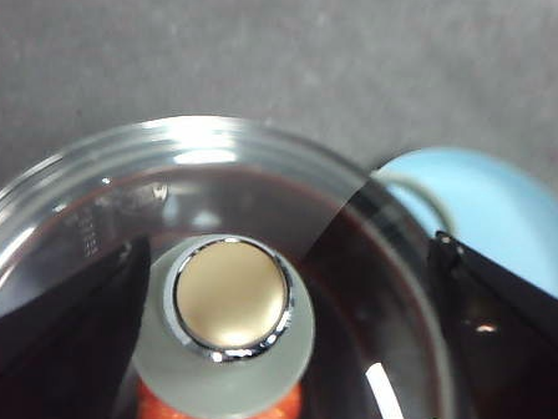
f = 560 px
Q1. What lateral offset separates the blue plate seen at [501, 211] from the gripper's fingertips?
A1. Approximately 17.7 cm right.

Q2. The gripper tips — how far from the lid seen at [285, 281]?
A2. 7.4 cm.

Q3. The pumpkin closer than 7 cm to the fingertips? Write 1 for yes and 0 for no.
A3. 0

Q4. how far till the fingertips are even with the blue plate
A4. The blue plate is 31.0 cm ahead.

